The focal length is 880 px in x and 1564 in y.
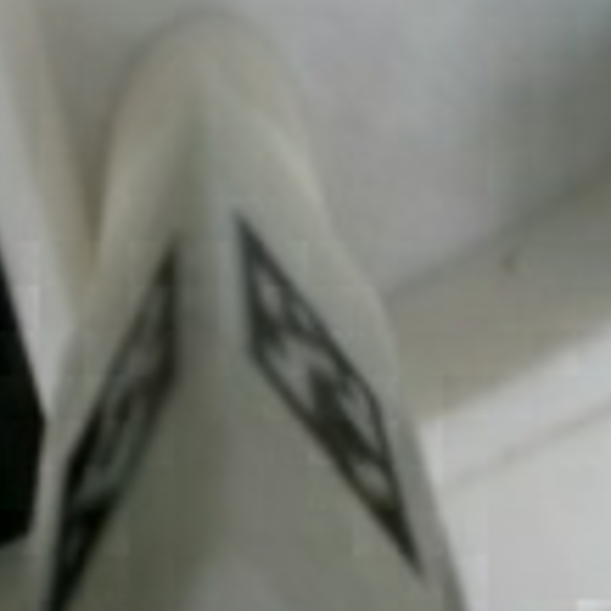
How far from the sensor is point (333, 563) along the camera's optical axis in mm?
66

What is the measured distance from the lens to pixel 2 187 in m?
0.11

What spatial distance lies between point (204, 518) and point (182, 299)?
0.96 inches

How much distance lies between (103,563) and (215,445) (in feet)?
0.04

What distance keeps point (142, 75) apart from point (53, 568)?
0.209ft

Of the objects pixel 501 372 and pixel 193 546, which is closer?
pixel 193 546

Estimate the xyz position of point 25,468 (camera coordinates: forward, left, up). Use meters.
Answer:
(0.152, 0.049, -0.016)

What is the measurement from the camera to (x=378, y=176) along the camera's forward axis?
0.481 feet

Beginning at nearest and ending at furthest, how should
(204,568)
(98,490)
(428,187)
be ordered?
(204,568)
(98,490)
(428,187)

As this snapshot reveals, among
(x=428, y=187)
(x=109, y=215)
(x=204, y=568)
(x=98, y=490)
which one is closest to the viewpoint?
(x=204, y=568)

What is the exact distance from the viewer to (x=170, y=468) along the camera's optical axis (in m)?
0.07

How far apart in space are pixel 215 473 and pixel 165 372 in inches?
0.66

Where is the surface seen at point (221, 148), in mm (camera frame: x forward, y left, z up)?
(104, 10, 10)

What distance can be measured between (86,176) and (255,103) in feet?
0.11

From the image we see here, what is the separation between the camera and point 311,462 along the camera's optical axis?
73 mm

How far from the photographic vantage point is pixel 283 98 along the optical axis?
5.21 inches

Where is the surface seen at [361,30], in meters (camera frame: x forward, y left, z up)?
(0.141, -0.009, 0.024)

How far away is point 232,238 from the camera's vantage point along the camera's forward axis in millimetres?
88

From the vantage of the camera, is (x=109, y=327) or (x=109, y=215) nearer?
(x=109, y=327)

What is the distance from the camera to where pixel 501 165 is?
0.489ft

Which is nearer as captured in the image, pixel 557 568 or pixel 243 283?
pixel 243 283

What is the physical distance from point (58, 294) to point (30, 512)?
0.05 meters

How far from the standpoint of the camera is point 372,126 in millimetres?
145
